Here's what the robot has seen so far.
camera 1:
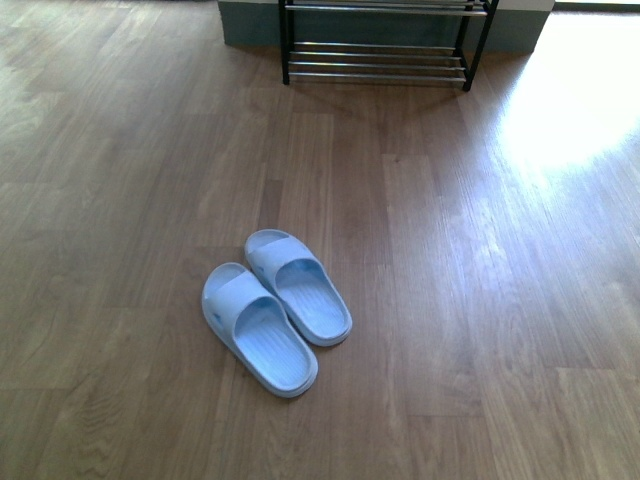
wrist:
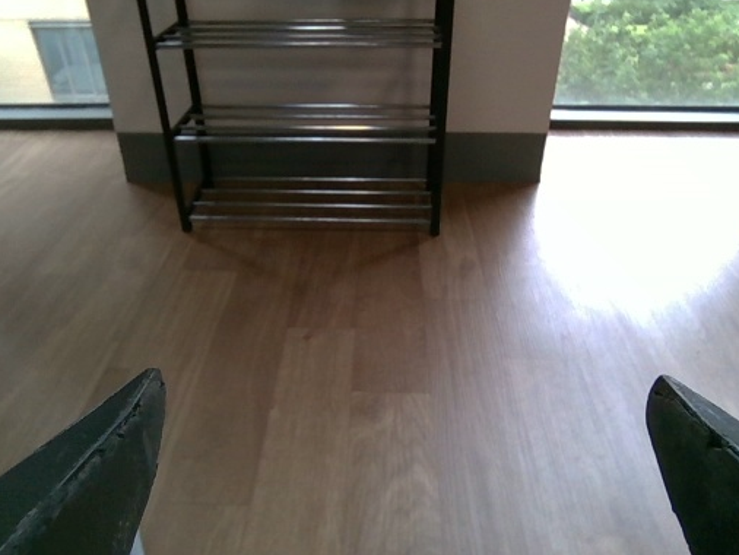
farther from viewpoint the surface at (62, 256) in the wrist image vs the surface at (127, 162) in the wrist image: the surface at (127, 162) in the wrist image
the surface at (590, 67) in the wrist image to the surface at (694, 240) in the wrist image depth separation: 37.4 centimeters
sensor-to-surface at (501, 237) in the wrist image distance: 112.9 centimeters
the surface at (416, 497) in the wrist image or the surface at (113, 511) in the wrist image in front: the surface at (113, 511) in the wrist image
